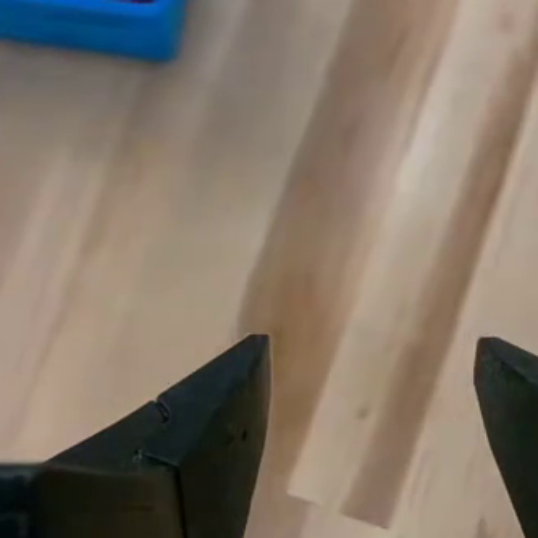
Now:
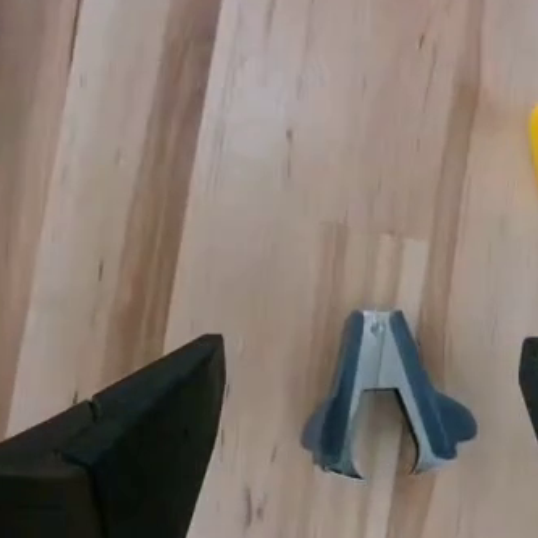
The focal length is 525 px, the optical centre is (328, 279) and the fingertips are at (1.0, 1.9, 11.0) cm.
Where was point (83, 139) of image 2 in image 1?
[405, 210]
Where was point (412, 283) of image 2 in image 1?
out of view
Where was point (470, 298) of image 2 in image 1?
out of view
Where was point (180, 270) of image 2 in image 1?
[460, 325]
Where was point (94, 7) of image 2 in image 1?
[430, 112]
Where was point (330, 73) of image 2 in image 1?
out of view
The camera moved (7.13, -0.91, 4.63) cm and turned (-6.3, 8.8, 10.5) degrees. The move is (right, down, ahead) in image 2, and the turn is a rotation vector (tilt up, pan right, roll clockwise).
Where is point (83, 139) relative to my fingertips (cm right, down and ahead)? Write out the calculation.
Same point in image 1: (405, 210)
Lens distortion: small
Corrected for the turn = (405, 210) rotated by (6.3, -8.8, -10.5) degrees = (306, 146)
Shift in x = 306 - 83 = 223 px
Pixels from centre = 306 - 328 = -22 px
Depth = (focal length · move right - pixels from centre · move ahead) / shift = (525 · 7.13 - (-22) · 4.63) / 223 = (3743.25 - (-101.86)) / 223 = 3845.11 / 223 = 17.2 cm
Right of the camera = (x - centre x) · depth / focal length = (83 - 328) · 17.2 / 525 = -8.0 cm
Down from the camera = (y - centre y) · depth / focal length = (139 - 279) · 17.2 / 525 = -4.6 cm
Offset = (right, down, depth) - fingertips = (-8.0, -4.6, 17.2) - (1.0, 1.9, 11.0) = (-9.0, -6.5, 6.2) cm
Between the fingers? no
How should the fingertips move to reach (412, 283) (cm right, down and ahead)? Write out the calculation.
Same point in image 1: out of view, so can't triangulate
Estimated depth ≈ 19.4 cm
Right of the camera = (x - centre x) · depth / focal length = (412 - 328) · 19.4 / 525 = 3.1 cm
Down from the camera = (y - centre y) · depth / focal length = (283 - 279) · 19.4 / 525 = 0.1 cm
Offset = (right, down, depth) - fingertips = (3.1, 0.1, 19.4) - (1.0, 1.9, 11.0) = (2.1, -1.8, 8.4) cm
Between the fingers? no
